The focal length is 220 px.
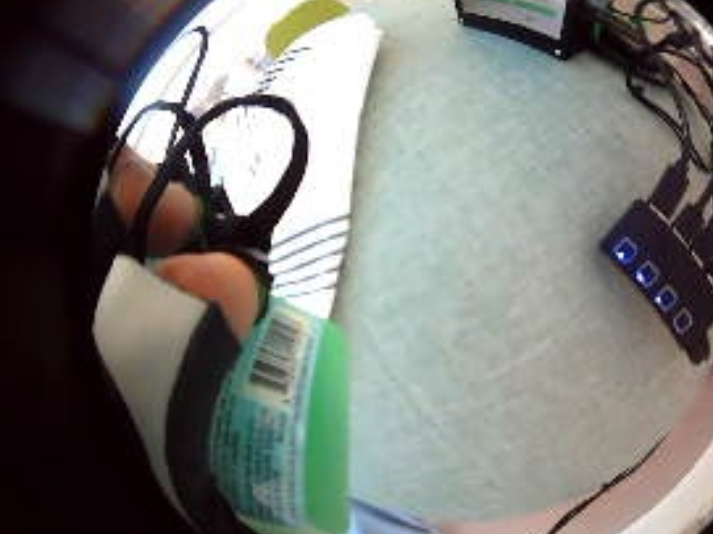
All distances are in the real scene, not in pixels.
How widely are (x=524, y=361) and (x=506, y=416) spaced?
45mm

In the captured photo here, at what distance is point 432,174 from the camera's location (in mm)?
126

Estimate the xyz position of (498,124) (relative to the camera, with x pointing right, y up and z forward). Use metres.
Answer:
(0.084, 0.095, 0.098)

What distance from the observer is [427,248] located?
12.9 cm

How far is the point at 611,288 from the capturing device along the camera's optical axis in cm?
5.8

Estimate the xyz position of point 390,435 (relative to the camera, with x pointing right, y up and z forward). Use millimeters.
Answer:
(16, -145, 150)

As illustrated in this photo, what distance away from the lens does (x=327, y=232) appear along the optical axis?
16.5 centimetres

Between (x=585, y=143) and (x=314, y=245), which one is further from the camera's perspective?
(x=314, y=245)

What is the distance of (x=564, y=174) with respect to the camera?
75mm

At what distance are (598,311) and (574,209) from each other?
64 millimetres

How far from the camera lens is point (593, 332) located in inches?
2.57

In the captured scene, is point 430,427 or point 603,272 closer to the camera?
point 603,272

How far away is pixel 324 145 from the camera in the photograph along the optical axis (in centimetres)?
16.3

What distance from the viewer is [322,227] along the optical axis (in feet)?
0.543

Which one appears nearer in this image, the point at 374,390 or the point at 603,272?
the point at 603,272

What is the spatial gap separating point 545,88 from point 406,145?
4.66 inches

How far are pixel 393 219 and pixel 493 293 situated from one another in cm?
8.1

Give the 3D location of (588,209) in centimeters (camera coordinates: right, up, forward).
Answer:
(12.5, 3.3, 6.7)

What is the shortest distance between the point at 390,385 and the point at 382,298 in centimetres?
6.7

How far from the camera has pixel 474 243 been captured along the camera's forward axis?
111 millimetres

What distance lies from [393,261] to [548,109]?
156 mm
